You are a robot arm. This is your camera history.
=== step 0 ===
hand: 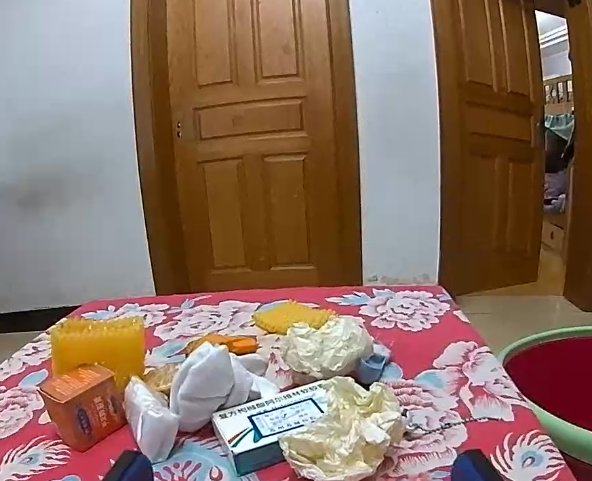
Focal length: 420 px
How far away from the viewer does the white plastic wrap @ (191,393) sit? In this image, the depth of the white plastic wrap @ (191,393) is roughly 0.8 feet.
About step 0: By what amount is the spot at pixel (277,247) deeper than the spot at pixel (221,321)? Along the optical axis, the spot at pixel (277,247) lies beyond the spot at pixel (221,321) by 5.2 feet.
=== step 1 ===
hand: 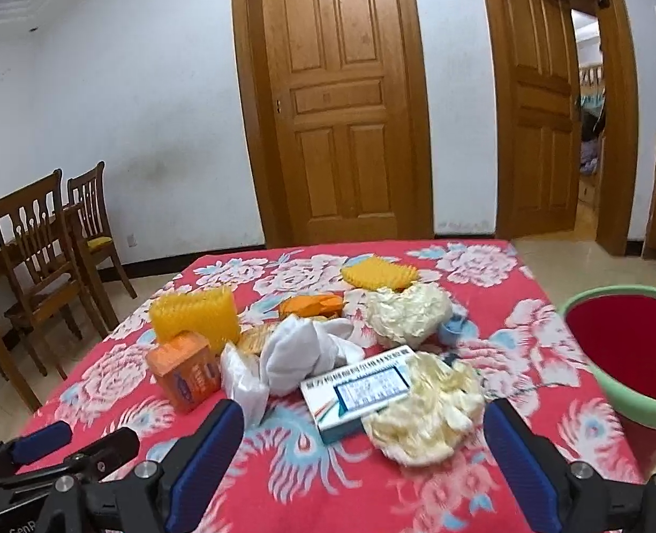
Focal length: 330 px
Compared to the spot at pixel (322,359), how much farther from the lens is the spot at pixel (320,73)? From the camera, the spot at pixel (320,73) is more distant than the spot at pixel (322,359) by 4.8 feet.
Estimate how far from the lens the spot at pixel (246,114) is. The distance from the camera to the spot at pixel (246,114) is 5.4 feet.
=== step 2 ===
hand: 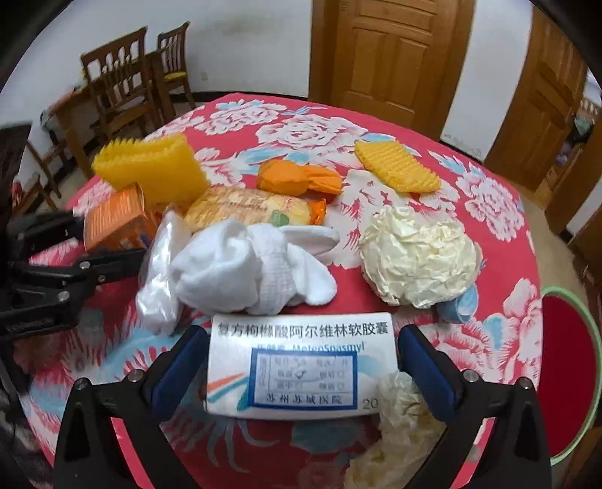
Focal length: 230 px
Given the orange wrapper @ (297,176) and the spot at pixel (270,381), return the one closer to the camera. Out of the orange wrapper @ (297,176) and the spot at pixel (270,381), closest to the camera is the spot at pixel (270,381).
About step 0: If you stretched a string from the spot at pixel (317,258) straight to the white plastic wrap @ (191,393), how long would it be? The segment joining the spot at pixel (317,258) and the white plastic wrap @ (191,393) has a length of 6.0 feet.
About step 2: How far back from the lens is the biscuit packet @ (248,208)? The biscuit packet @ (248,208) has a depth from the camera of 0.5 feet.
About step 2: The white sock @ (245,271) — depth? The distance between the lens and the white sock @ (245,271) is 0.3 feet.
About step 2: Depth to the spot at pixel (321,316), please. The spot at pixel (321,316) appears at a camera distance of 0.3 feet.
